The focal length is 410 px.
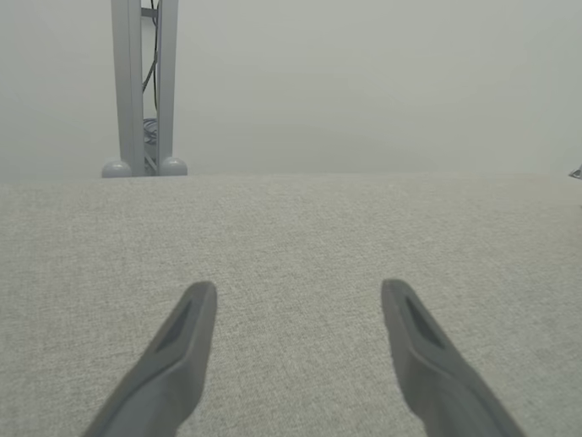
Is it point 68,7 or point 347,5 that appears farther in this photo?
point 347,5

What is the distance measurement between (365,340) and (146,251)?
5.25 inches

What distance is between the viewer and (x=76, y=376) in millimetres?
165

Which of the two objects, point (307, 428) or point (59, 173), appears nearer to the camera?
point (307, 428)

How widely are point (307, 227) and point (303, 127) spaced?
1.335 feet

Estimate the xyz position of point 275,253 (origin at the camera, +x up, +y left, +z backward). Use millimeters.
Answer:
(-22, 9, -260)

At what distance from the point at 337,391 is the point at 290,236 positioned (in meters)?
0.12

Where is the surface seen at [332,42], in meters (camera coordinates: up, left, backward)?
(0.247, -0.059, -0.612)

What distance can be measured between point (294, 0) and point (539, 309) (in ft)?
1.58

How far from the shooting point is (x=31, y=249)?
0.751 ft

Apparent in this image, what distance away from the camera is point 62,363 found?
0.555 feet

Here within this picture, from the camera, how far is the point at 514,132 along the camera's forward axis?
33.38 inches

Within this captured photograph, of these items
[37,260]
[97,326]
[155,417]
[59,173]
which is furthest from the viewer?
[59,173]

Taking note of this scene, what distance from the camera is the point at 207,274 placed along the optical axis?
23.1cm

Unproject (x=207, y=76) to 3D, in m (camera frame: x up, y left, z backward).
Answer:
(0.188, 0.111, -0.581)

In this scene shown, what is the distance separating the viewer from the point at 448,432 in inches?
2.49

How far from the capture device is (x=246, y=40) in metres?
0.57

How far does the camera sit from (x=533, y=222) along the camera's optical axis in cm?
38.0

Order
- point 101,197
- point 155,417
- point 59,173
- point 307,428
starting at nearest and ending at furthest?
point 155,417, point 307,428, point 101,197, point 59,173

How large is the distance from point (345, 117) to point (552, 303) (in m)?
0.48

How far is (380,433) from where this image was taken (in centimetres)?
16.5

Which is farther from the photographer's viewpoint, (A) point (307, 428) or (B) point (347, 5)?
(B) point (347, 5)

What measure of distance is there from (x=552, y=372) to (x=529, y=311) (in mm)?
49
